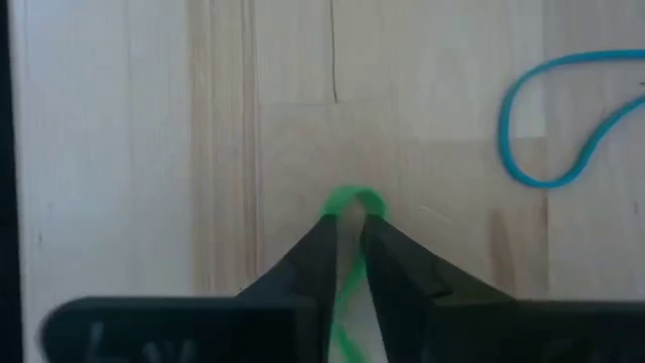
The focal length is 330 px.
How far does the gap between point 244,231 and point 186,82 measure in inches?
1.87

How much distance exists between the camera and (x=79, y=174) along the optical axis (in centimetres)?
9.9

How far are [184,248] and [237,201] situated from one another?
0.86 inches

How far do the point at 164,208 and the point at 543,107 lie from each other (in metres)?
0.115

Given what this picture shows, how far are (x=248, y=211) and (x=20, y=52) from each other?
0.284 feet

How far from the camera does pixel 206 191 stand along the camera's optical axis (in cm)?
9.8

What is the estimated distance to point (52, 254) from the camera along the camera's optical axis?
10.1cm

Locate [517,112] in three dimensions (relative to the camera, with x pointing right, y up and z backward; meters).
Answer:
(0.056, 0.020, -0.094)

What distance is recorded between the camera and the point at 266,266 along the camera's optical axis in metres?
0.099

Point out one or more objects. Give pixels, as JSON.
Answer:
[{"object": "green rubber band", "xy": [348, 199]}]

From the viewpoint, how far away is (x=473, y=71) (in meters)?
0.095

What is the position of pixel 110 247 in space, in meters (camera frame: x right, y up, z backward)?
(-0.065, -0.020, -0.100)

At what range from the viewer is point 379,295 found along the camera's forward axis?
0.090 meters

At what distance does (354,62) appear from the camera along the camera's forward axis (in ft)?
0.313

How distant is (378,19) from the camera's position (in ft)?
0.312
